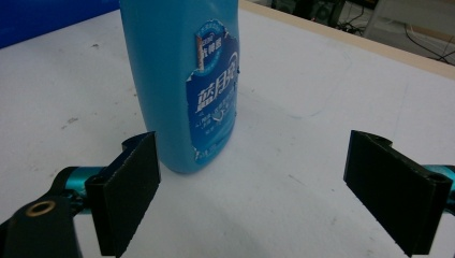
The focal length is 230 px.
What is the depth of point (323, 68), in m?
0.286
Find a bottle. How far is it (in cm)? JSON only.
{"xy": [182, 31], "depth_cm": 11.1}
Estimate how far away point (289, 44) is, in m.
0.320
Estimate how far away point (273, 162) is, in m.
0.199
